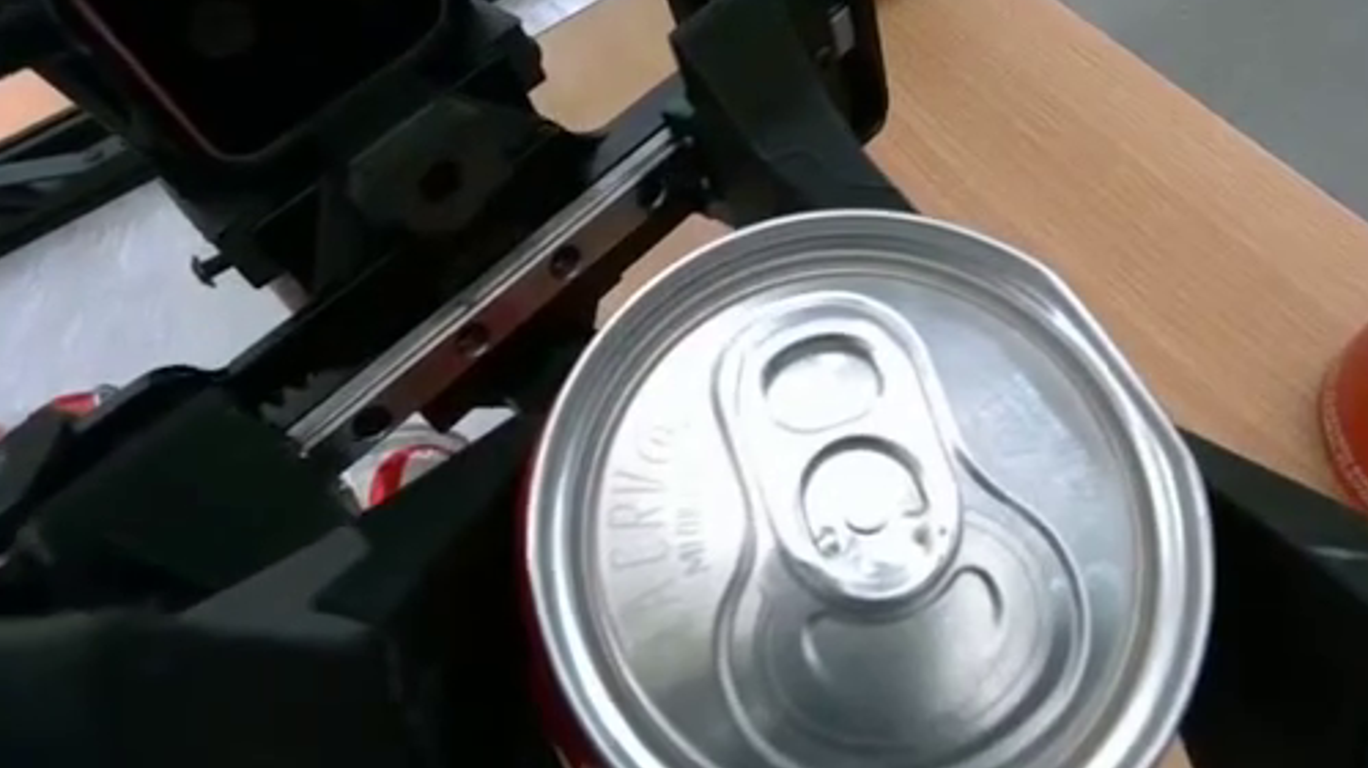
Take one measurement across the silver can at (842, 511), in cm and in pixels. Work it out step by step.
Real span ≈ 5.7 cm
Endpoints: (530, 511), (1204, 511)
Span in the image = 1204 − 530 = 674 px
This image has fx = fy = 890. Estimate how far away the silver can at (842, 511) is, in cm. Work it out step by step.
Distance from the camera = focal length × real span ÷ span in the image = 890 × 5.7 ÷ 674 = 7.5 cm
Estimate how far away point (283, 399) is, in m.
0.130
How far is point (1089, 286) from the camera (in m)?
0.245
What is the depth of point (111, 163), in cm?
51.4
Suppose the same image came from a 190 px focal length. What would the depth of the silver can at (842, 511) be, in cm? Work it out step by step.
Distance from the camera = focal length × real span ÷ span in the image = 190 × 5.7 ÷ 674 = 1.6 cm
